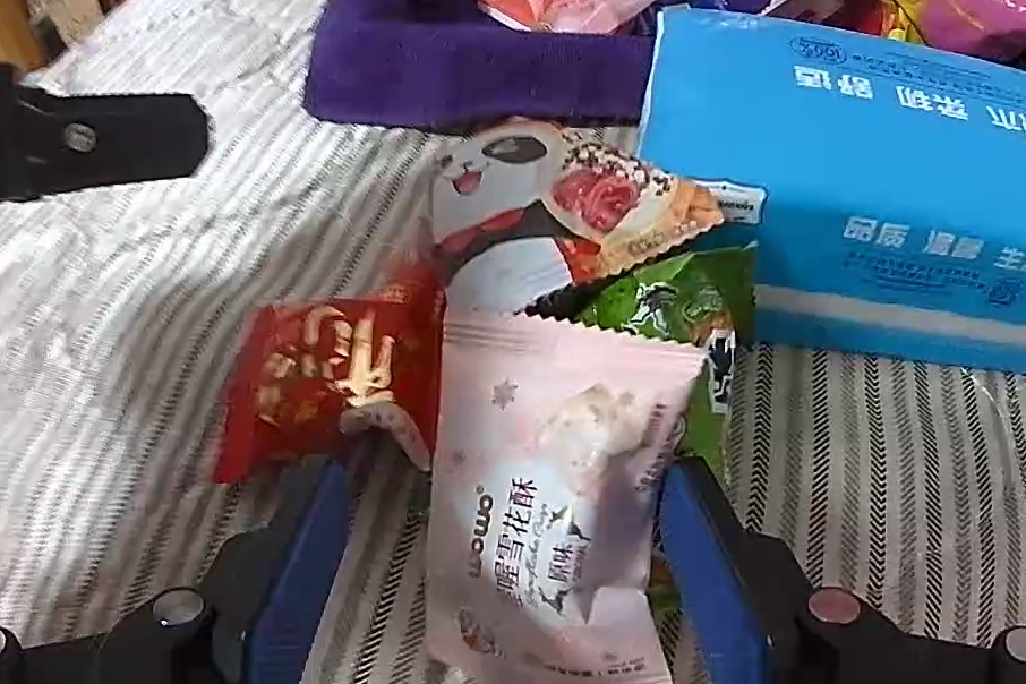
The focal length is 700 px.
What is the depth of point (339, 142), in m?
0.259
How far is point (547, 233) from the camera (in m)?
0.139
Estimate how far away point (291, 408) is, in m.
0.155
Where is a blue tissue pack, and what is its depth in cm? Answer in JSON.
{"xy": [933, 205], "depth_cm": 13.5}
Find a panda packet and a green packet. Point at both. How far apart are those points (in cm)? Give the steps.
Panda packet: at (537, 210), depth ~ 14.1 cm
Green packet: at (687, 297), depth ~ 12.8 cm
Difference in the image plane ~ 3.3 cm
Depth difference = 14.1 - 12.8 = 1.3 cm
Total distance = sqrt(difference in the image plane**2 + depth difference**2) = sqrt(3.3**2 + 1.3**2) = 3.5 cm
